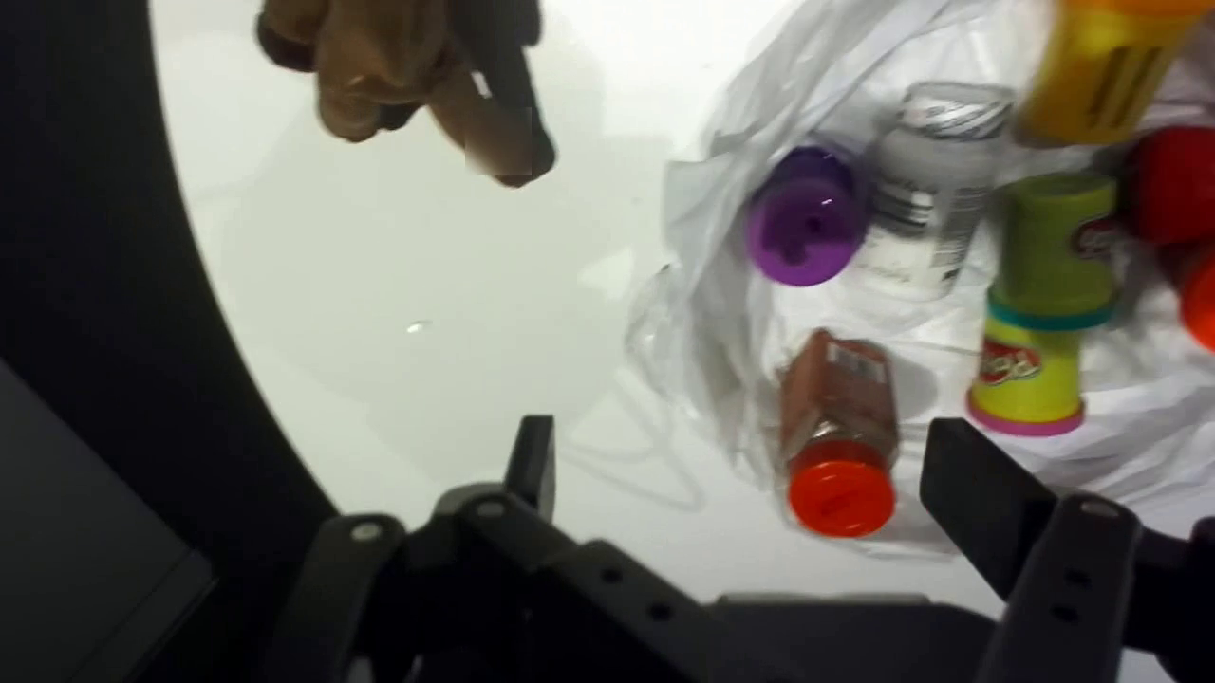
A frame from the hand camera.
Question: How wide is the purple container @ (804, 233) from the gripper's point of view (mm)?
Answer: Best guess: 48 mm.

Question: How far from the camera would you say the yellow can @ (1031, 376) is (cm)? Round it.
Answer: The depth is 31 cm.

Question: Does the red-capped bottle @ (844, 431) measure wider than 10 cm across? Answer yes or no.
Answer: no

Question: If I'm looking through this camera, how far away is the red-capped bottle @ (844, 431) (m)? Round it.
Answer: About 0.30 m.

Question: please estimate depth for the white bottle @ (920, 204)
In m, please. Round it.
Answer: About 0.28 m from the camera.

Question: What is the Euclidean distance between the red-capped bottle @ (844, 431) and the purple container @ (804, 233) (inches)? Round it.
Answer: Best guess: 3 in.

